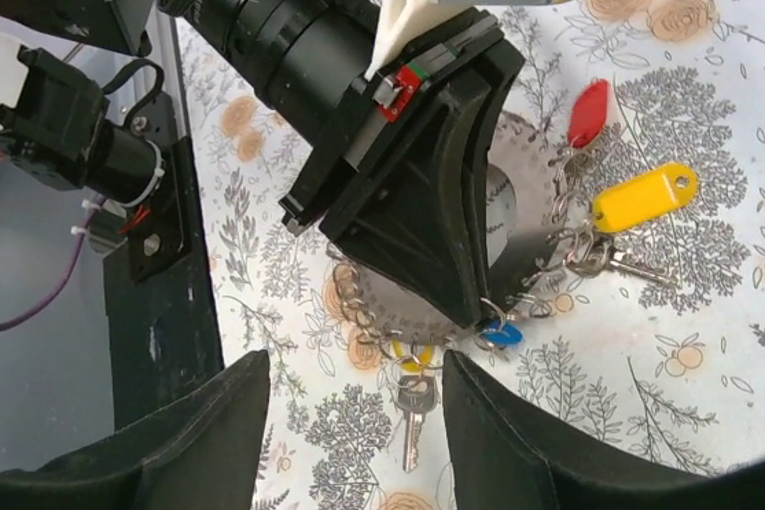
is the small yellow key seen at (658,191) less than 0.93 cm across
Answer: no
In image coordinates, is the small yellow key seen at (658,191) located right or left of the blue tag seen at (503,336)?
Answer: right
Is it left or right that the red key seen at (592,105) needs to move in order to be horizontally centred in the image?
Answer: left
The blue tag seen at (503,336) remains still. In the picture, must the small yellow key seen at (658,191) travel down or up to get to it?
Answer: down
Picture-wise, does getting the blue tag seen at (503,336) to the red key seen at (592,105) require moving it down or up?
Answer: up
